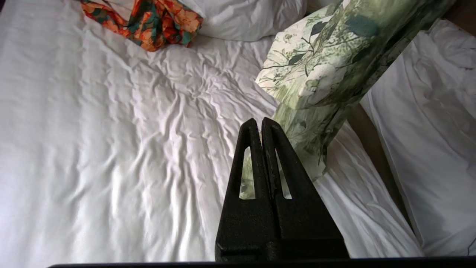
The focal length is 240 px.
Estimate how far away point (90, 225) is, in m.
0.480
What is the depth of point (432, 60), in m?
1.439
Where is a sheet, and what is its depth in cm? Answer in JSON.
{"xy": [123, 115], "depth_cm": 64.6}
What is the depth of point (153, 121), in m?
0.668
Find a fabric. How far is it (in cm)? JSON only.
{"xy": [162, 23], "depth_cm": 80.1}
